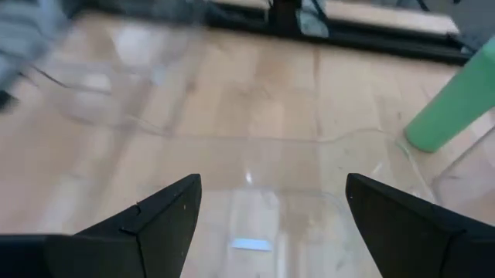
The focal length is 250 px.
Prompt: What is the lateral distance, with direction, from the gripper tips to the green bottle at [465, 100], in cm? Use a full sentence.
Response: Taken left-right from the claw, the green bottle at [465, 100] is located 22.6 cm right.

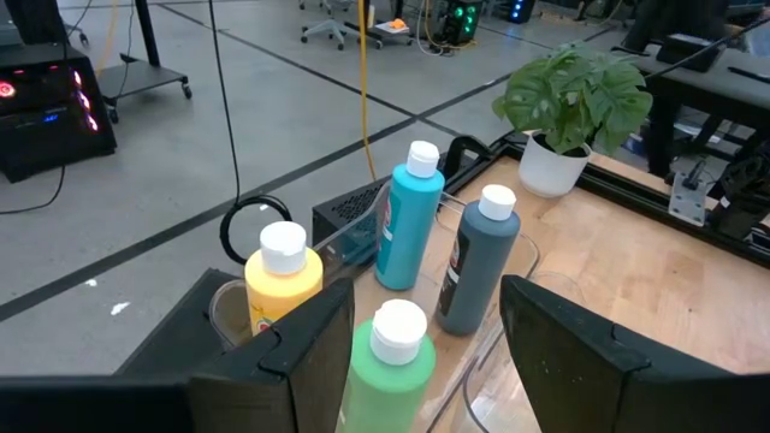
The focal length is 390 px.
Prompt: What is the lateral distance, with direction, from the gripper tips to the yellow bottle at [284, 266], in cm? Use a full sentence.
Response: Taken left-right from the claw, the yellow bottle at [284, 266] is located 7.4 cm left.

